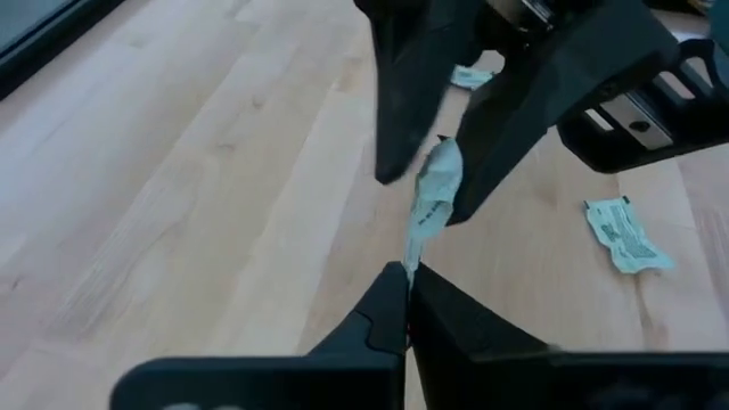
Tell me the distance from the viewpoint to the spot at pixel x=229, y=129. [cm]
28.4 cm
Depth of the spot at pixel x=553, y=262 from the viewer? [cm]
22.7 cm
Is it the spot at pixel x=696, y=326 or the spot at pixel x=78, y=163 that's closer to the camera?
the spot at pixel x=696, y=326
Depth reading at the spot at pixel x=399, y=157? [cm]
8.9 cm
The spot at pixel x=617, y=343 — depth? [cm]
20.1 cm
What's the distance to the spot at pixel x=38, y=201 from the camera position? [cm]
24.3 cm
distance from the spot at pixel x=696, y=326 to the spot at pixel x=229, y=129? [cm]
32.8 cm
